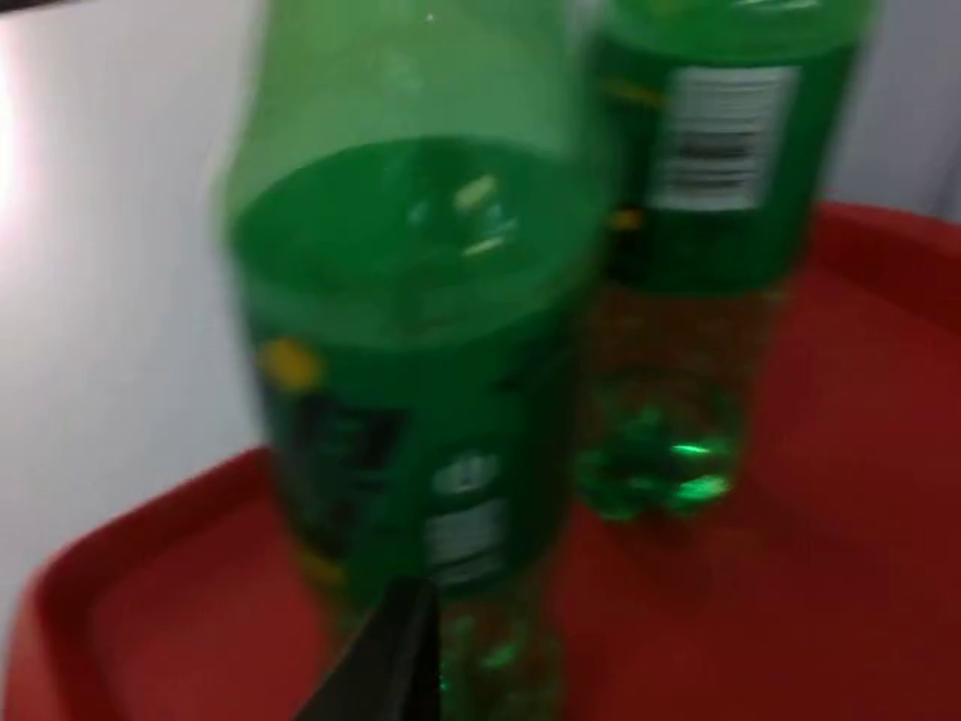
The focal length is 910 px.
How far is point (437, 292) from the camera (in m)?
0.131
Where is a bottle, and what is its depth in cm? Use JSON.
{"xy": [418, 206], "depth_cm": 13.2}
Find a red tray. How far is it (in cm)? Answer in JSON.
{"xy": [802, 604], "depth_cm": 27.7}
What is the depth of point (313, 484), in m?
0.154
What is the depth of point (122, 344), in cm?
38.9
